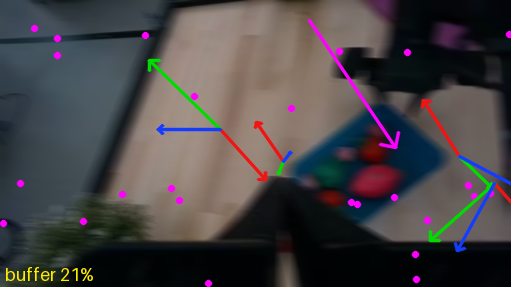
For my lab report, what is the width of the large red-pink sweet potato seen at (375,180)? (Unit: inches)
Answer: 2.1
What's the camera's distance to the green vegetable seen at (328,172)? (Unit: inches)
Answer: 16.0
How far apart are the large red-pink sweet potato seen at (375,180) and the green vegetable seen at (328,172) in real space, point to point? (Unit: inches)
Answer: 2.7
